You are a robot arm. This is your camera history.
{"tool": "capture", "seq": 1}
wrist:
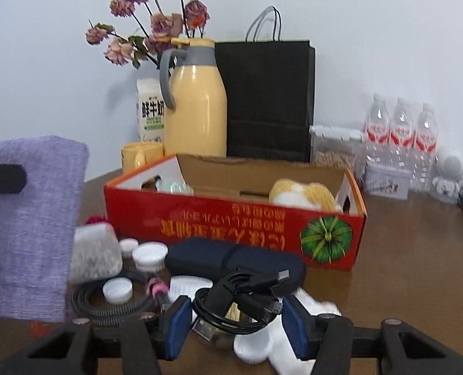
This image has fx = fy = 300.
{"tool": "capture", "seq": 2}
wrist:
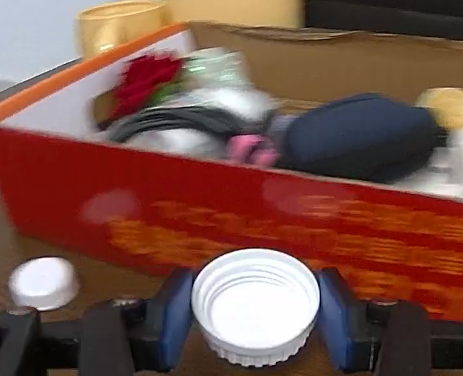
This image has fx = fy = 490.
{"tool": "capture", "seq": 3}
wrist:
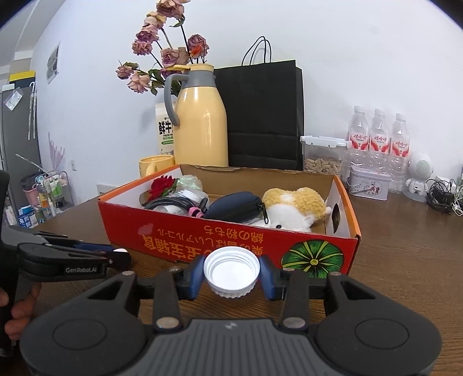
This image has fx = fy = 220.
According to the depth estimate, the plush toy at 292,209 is 27cm from the camera.
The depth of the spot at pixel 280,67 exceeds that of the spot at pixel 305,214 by 15cm.
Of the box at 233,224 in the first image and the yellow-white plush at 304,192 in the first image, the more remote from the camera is the yellow-white plush.
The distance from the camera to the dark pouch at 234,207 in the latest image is 23cm.
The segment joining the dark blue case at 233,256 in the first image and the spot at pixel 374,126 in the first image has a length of 55cm.
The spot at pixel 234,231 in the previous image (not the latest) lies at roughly 19cm from the camera.
